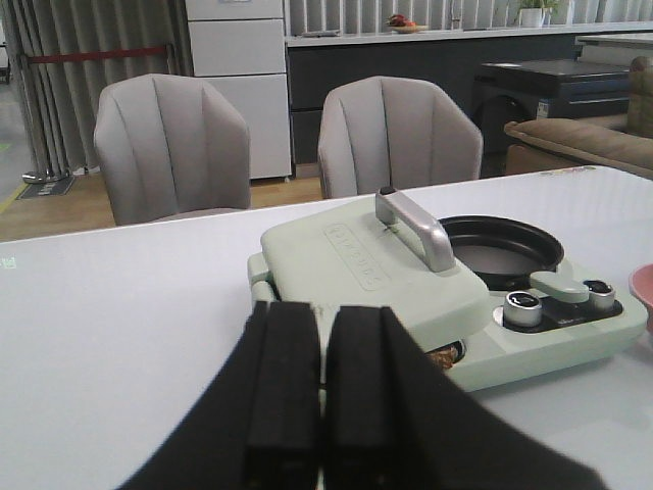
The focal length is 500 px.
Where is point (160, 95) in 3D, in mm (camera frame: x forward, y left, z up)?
(1679, 556, 423)

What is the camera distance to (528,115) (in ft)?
6.94

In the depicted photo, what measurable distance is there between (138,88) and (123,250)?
1022 mm

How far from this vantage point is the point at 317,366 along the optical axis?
9.1cm

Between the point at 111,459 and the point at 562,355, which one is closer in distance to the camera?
the point at 111,459

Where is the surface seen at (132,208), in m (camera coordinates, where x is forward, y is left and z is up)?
(1.599, 0.621, 0.043)

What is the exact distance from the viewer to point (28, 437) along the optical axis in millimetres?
439

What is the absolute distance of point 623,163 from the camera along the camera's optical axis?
1517 millimetres

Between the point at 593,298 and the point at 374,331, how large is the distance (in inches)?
17.96

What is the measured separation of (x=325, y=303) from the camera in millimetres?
435

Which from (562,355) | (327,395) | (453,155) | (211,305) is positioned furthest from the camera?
(453,155)

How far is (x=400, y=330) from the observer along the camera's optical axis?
10.0cm

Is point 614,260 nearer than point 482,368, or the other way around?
point 482,368

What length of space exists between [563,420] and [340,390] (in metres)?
0.43

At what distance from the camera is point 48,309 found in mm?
635

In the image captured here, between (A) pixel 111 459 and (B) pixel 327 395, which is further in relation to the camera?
(A) pixel 111 459

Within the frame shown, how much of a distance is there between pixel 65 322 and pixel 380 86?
112.5cm

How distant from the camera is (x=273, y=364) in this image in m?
0.09

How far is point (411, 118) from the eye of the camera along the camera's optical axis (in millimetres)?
1469

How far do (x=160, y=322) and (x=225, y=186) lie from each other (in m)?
1.18

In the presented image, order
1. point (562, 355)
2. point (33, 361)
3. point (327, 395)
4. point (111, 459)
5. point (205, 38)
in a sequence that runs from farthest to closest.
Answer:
point (205, 38), point (33, 361), point (562, 355), point (111, 459), point (327, 395)

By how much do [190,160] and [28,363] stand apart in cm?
125.1

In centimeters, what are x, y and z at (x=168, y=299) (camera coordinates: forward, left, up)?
(64.7, 20.4, -10.0)
